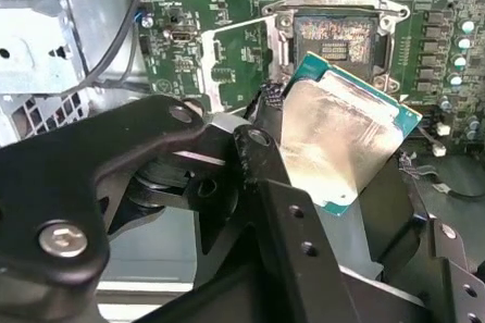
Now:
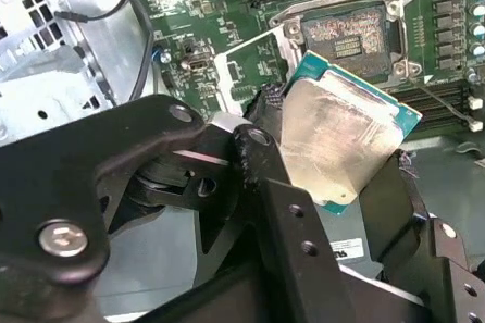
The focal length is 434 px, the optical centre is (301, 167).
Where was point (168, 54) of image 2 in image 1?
[150, 19]
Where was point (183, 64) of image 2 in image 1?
[165, 33]
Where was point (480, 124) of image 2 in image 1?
[443, 150]
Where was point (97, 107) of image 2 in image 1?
[63, 58]
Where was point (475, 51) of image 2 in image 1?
[452, 81]
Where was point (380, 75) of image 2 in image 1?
hidden
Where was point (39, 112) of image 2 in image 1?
[1, 50]
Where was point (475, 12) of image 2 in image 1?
[460, 44]
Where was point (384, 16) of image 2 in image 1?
[375, 29]
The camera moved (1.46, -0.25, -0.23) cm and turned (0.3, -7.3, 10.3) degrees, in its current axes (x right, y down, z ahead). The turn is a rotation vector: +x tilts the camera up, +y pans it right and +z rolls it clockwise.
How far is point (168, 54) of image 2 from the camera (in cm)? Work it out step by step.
In image 1: (150, 19)
Lens distortion: small
With the camera's turn undone = (150, 19) rotated by (-0.3, 7.3, -10.3) degrees = (187, 50)
Disparity in x = 187 - 168 = 19 px
Pixels from centre = 187 - 301 = -114 px
Depth = (focal length · move right - pixels from centre · move ahead) / disparity = (434 · 1.46 - (-114) · (-0.23)) / 19 = (633.64 - 26.22) / 19 = 607.42 / 19 = 32.0 cm
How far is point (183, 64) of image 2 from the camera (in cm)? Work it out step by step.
In image 1: (165, 33)
Lens distortion: small
With the camera's turn undone = (165, 33) rotated by (-0.3, 7.3, -10.3) degrees = (203, 61)
Disparity in x = 203 - 183 = 20 px
Pixels from centre = 203 - 301 = -98 px
Depth = (focal length · move right - pixels from centre · move ahead) / disparity = (434 · 1.46 - (-98) · (-0.23)) / 20 = (633.64 - 22.54) / 20 = 611.1 / 20 = 30.6 cm
